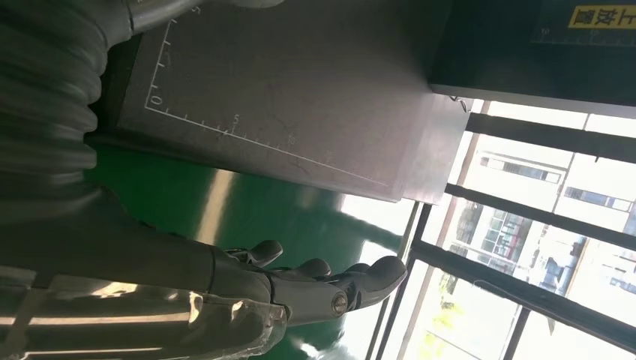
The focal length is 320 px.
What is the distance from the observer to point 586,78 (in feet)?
1.022

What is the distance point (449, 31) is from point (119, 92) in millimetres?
375

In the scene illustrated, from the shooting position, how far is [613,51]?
0.991 ft

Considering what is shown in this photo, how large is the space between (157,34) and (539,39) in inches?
14.54

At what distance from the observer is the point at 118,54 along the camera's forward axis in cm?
13.6

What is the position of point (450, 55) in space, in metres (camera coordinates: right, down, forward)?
(0.159, -0.154, 0.382)

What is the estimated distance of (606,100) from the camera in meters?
0.302

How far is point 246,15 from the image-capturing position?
0.177m

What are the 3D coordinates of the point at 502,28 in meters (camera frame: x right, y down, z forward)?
(0.206, -0.172, 0.354)

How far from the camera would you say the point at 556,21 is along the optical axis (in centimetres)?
32.8

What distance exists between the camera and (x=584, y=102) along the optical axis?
1.023 feet

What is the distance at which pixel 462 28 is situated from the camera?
377mm

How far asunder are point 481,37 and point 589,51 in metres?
0.101

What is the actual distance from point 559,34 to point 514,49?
0.040m

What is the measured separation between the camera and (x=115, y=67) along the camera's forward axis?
137mm

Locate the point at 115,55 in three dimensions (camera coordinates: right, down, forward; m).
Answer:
(-0.086, -0.055, 0.136)
